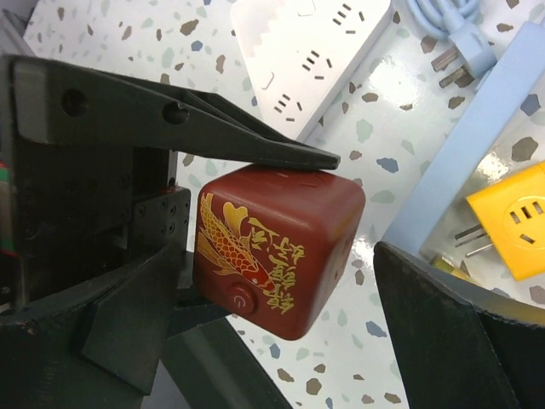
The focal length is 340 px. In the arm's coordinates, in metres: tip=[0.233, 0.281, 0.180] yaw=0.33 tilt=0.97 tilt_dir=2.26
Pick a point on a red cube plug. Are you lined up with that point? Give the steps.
Red cube plug: at (277, 229)
Where the gripper would land if lowered straight down: (276, 249)
Gap right in the picture ≈ 0.015 m
Gap up in the picture ≈ 0.011 m
Picture right, in the arm's axes = (cos(yaw), sin(yaw)) = (cos(0.33), sin(0.33)) = (0.946, 0.324)
Picture up, in the arm's axes = (-sin(yaw), cos(yaw)) = (-0.324, 0.946)
Move = gap right · picture right + gap up · picture up = 0.015 · (0.946, 0.324) + 0.011 · (-0.324, 0.946) = (0.011, 0.015) m
New position = tip + move = (0.233, 0.281) + (0.011, 0.015) = (0.244, 0.296) m
Length of the move = √(0.011² + 0.015²) = 0.019 m
Lined up (within 0.02 m)? 0.019 < 0.02, so yes
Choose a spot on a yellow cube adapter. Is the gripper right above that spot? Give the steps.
Yellow cube adapter: at (509, 208)
Where the gripper would land if lowered straight down: (276, 249)
Gap right in the picture ≈ 0.104 m
Gap up in the picture ≈ 0.019 m
Picture right, in the arm's axes = (cos(yaw), sin(yaw)) = (cos(0.33), sin(0.33)) = (0.946, 0.324)
Picture up, in the arm's axes = (-sin(yaw), cos(yaw)) = (-0.324, 0.946)
Move = gap right · picture right + gap up · picture up = 0.104 · (0.946, 0.324) + 0.019 · (-0.324, 0.946) = (0.092, 0.052) m
New position = tip + move = (0.233, 0.281) + (0.092, 0.052) = (0.325, 0.333) m
Length of the move = √(0.092² + 0.052²) = 0.106 m
Lined up (within 0.02 m)? 0.106 ≥ 0.02, so no
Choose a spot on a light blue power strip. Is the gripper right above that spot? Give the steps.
Light blue power strip: at (507, 85)
Where the gripper would land if lowered straight down: (276, 249)
Gap right in the picture ≈ 0.105 m
Gap up in the picture ≈ 0.098 m
Picture right, in the arm's axes = (cos(yaw), sin(yaw)) = (cos(0.33), sin(0.33)) = (0.946, 0.324)
Picture up, in the arm's axes = (-sin(yaw), cos(yaw)) = (-0.324, 0.946)
Move = gap right · picture right + gap up · picture up = 0.105 · (0.946, 0.324) + 0.098 · (-0.324, 0.946) = (0.068, 0.127) m
New position = tip + move = (0.233, 0.281) + (0.068, 0.127) = (0.301, 0.408) m
Length of the move = √(0.068² + 0.127²) = 0.144 m
Lined up (within 0.02 m)? 0.144 ≥ 0.02, so no
